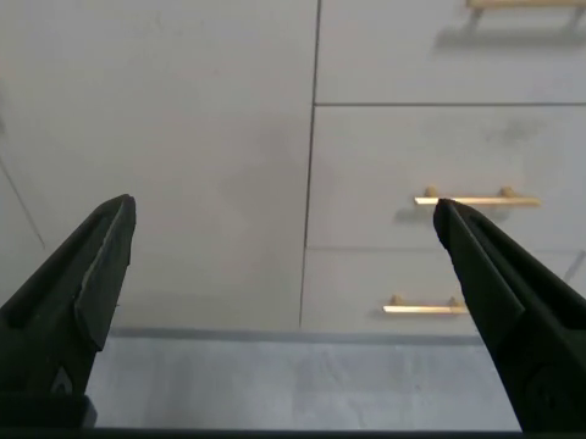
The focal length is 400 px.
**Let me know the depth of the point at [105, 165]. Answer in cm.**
47.8 centimeters.

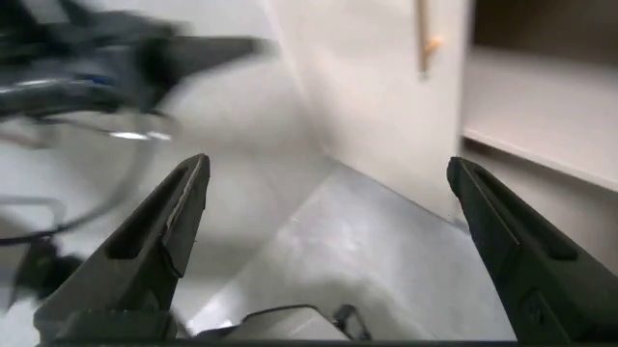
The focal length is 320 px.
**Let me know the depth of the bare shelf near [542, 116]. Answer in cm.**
50.9 centimeters.

